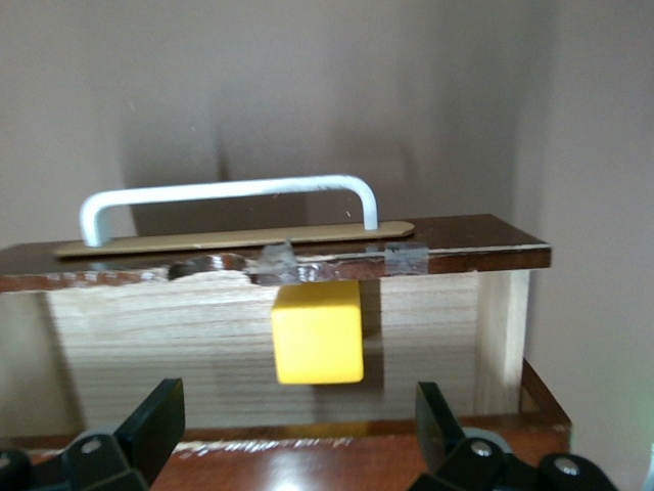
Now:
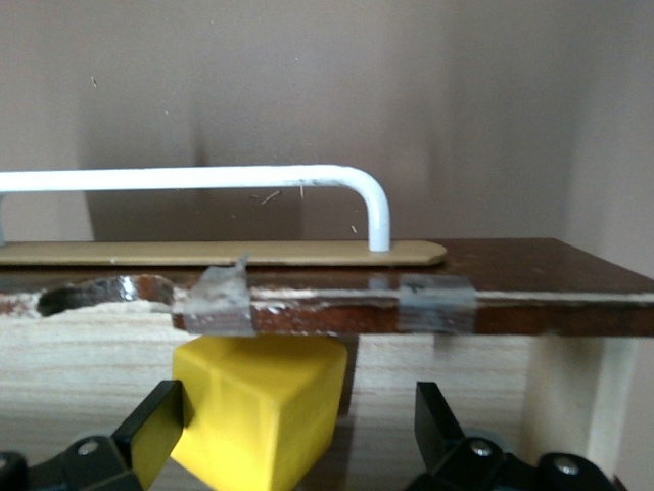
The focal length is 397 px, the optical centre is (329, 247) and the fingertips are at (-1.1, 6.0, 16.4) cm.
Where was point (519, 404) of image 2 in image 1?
[473, 330]
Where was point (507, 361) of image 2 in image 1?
[462, 301]
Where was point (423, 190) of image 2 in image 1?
[402, 183]
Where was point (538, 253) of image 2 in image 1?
[473, 224]
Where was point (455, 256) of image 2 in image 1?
[420, 229]
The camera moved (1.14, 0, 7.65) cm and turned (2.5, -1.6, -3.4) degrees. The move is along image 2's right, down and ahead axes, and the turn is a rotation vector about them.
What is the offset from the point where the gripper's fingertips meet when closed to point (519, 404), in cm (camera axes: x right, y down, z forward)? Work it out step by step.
In image 1: (473, 330)
Lens distortion: small
Corrected for the turn = (473, 330) rotated by (-2.5, 1.6, 3.4) degrees = (481, 358)
Shift in y = 358 − 404 = -46 px
Pixels from centre = 358 − 247 = 111 px
Depth = (focal length × move down − pixels from centre × move ahead) / shift = (397 × 0 − 111 × 7.65) / (-46) = (0 − 849.15) / (-46) = -849.15 / (-46) = 18.5 cm
Right of the camera ≈ 9.0 cm
Down from the camera ≈ 7.4 cm
From the fingertips = (right, down, depth) − fingertips = (9.0, 7.4, 18.5) − (-1.1, 6.0, 16.4) = (10.1, 1.4, 2.1) cm
If I closed now, would that point be between the fingertips? no
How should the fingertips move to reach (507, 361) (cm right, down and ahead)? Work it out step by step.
In image 1: (462, 301)
Lens distortion: small
Corrected for the turn = (462, 301) rotated by (-2.5, 1.6, 3.4) degrees = (471, 328)
Shift in x = 471 − 507 = -36 px
Pixels from centre = 471 − 329 = 142 px
Depth = (focal length × move right − pixels from centre × move ahead) / shift = (397 × 1.14 − 142 × 7.65) / (-36) = (452.58 − 1086.3) / (-36) = -633.72 / (-36) = 17.6 cm
Right of the camera = (x − centre x) × depth / focal length = (507 − 329) × 17.6 / 397 = 7.9 cm
Down from the camera = (y − centre y) × depth / focal length = (361 − 247) × 17.6 / 397 = 5.1 cm
From the fingertips = (right, down, depth) − fingertips = (7.9, 5.1, 17.6) − (-1.1, 6.0, 16.4) = (9.0, -0.9, 1.2) cm
If I closed now, would that point be between the fingertips? no
